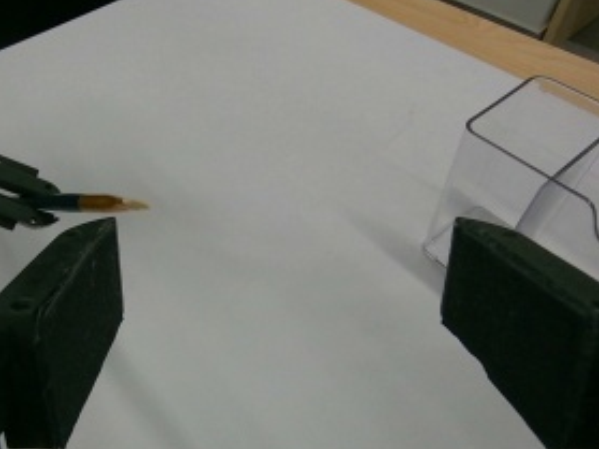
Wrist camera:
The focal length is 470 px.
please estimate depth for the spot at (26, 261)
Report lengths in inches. 11.5 inches
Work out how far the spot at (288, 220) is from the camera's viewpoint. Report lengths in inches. 12.5 inches
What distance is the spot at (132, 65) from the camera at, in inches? 16.9 inches
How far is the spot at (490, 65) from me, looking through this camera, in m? 0.422 meters
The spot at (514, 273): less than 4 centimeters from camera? no
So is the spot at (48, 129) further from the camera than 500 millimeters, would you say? no
